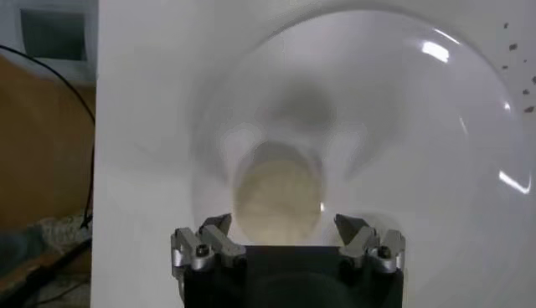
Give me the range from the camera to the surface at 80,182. About 100 cm from the camera.
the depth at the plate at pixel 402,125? 27 cm.
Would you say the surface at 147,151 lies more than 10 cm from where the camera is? yes
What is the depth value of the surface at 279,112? Depth: 26 cm.
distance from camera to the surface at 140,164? 27 cm.
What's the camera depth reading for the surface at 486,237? 29 cm.
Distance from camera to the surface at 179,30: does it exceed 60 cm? no
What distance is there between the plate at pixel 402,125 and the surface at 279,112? Looks like 12 cm.
